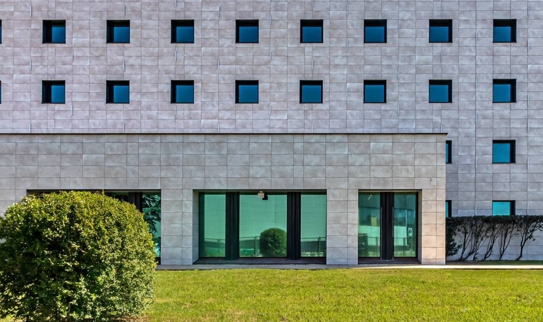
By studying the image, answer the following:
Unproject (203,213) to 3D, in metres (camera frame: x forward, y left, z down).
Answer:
(21.31, 2.73, 2.04)

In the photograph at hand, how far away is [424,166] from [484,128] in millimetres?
4987

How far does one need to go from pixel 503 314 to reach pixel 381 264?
915 cm

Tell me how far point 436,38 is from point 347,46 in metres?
4.05

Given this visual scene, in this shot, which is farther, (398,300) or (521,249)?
(521,249)

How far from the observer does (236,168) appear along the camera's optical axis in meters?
20.1

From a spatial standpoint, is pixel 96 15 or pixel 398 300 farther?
pixel 96 15

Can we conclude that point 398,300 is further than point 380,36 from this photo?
No

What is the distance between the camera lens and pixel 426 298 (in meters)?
12.8

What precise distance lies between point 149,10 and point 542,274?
60.3ft

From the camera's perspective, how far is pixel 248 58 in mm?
22837

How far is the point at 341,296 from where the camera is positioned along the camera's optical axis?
43.3 feet

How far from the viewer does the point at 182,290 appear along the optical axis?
1409cm

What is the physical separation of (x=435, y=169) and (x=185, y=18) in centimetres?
1239

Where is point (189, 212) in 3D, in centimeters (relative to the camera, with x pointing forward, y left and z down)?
(2001, 309, 188)

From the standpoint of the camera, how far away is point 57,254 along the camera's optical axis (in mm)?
9148

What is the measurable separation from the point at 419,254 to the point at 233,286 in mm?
8834

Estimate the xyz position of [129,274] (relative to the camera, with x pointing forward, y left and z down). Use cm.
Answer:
(962, 253, 199)

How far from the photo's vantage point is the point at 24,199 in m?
10.0

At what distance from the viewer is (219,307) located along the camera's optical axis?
1202 cm

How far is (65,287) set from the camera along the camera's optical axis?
9.07 meters
